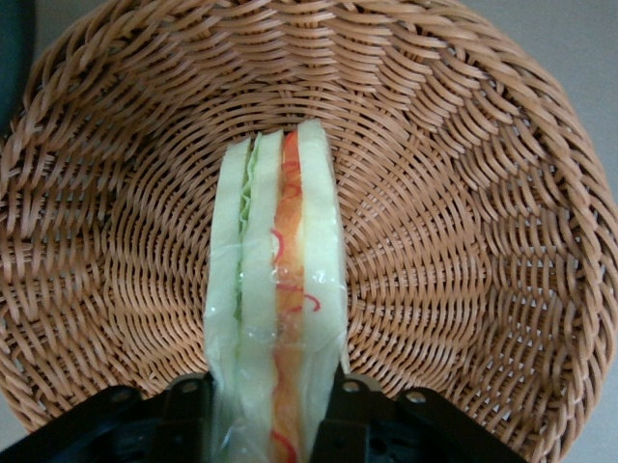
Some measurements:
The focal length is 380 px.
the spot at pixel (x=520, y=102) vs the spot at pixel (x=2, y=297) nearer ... The spot at pixel (x=520, y=102)
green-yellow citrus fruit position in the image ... Not in frame
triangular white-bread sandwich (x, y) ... (x=278, y=288)
